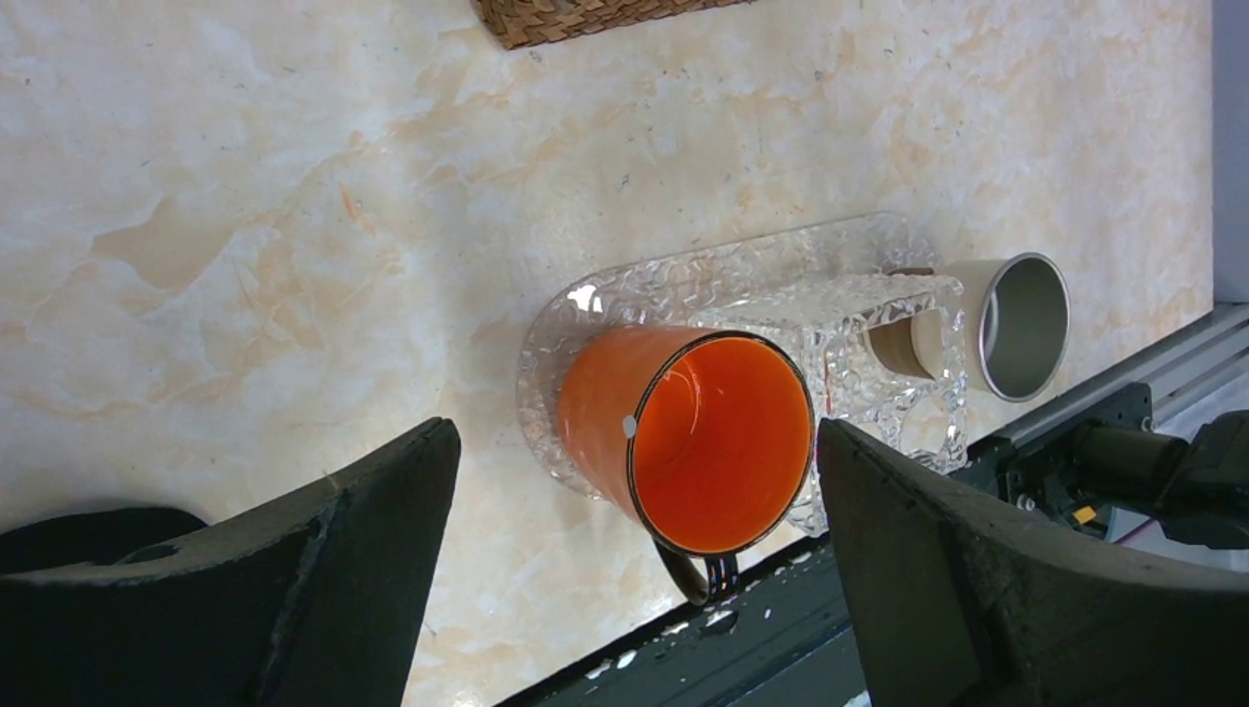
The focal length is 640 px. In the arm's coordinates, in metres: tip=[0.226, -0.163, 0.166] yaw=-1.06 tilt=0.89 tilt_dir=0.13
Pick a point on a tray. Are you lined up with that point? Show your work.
Tray: at (539, 361)
Going straight down, the gripper lands at: (489, 375)
Offset right in the image ≈ 0.024 m
Offset up in the image ≈ 0.006 m
Image right, in the arm's axes = (cos(yaw), sin(yaw)) = (cos(-1.06), sin(-1.06)) = (0.489, -0.872)
Image up, in the arm's axes = (-sin(yaw), cos(yaw)) = (0.872, 0.489)
Move = offset right · image right + offset up · image up = 0.024 · (0.489, -0.872) + 0.006 · (0.872, 0.489) = (0.017, -0.018) m
New position = tip + move = (0.226, -0.163) + (0.017, -0.018) = (0.243, -0.181) m
Length of the move = √(0.017² + (-0.018)²) = 0.025 m
Lined up (within 0.02 m)? 0.025 ≥ 0.02, so no
